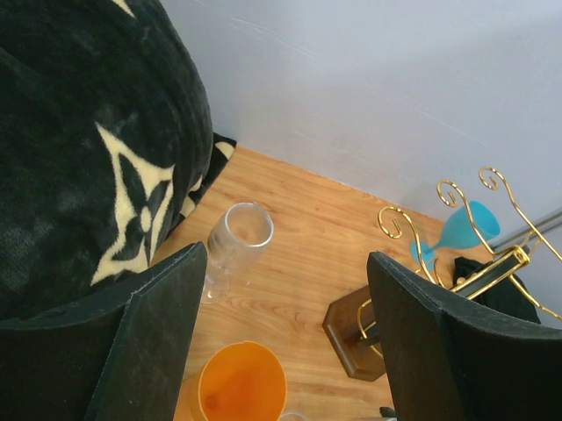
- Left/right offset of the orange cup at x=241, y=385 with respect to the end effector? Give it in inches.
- Maybe 2.0 in left.
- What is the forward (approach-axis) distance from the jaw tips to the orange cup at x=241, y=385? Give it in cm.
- 1.4 cm from the fingertips.
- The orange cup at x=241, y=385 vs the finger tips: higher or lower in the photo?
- In the photo, the orange cup at x=241, y=385 appears lower than the finger tips.
